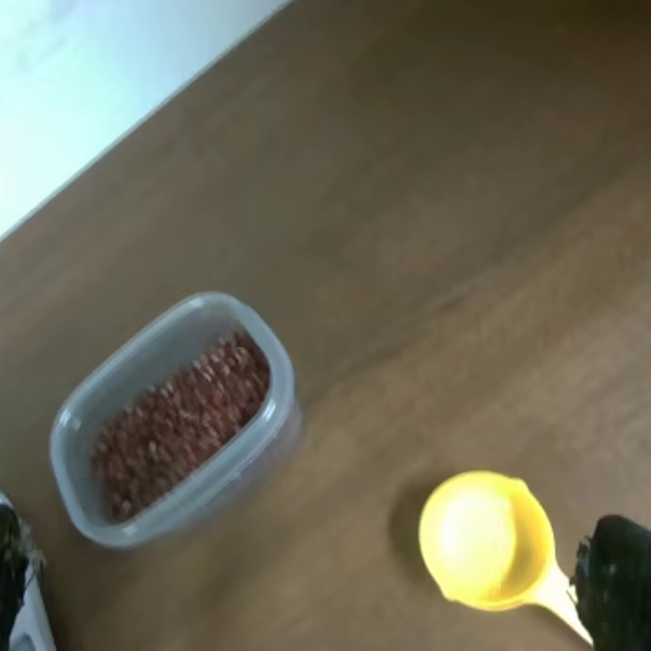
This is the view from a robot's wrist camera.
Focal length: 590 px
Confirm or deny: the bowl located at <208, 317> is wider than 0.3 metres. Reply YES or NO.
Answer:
NO
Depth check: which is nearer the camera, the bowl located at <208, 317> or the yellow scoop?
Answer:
the yellow scoop
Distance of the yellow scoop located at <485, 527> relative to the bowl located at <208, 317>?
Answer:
about 0.211 metres
